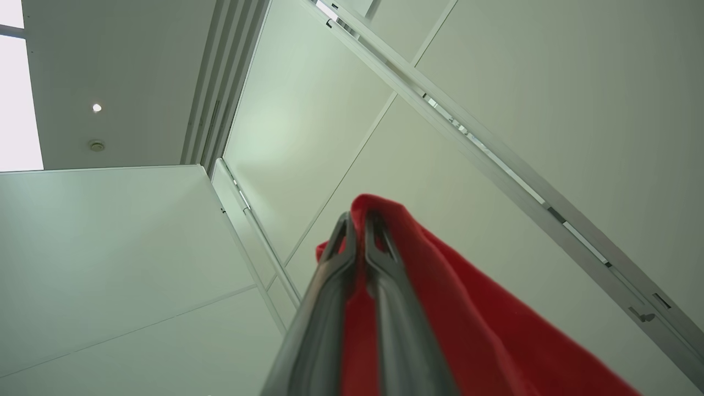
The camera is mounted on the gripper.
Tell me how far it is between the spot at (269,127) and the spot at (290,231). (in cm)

45.0 cm

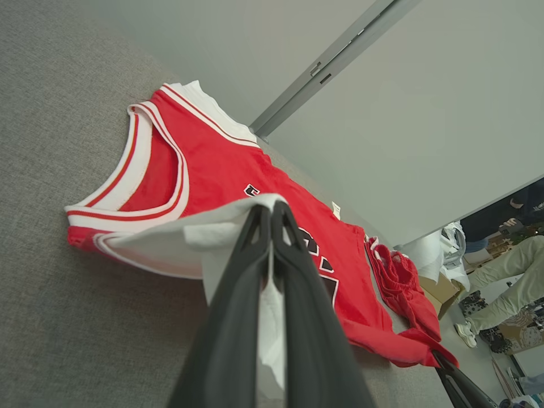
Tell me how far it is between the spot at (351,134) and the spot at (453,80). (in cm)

29.0 cm

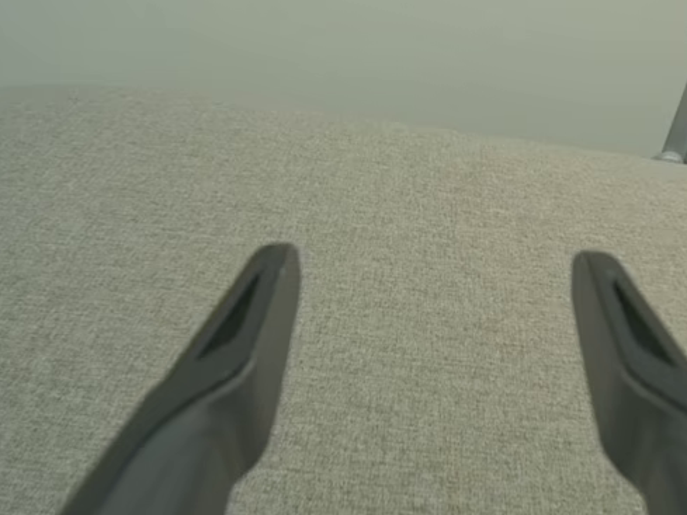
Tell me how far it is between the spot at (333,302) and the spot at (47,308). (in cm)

10.5 cm

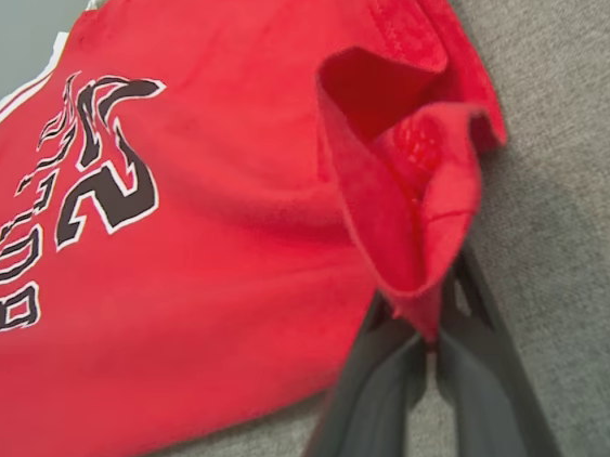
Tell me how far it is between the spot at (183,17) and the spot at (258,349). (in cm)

17.6 cm

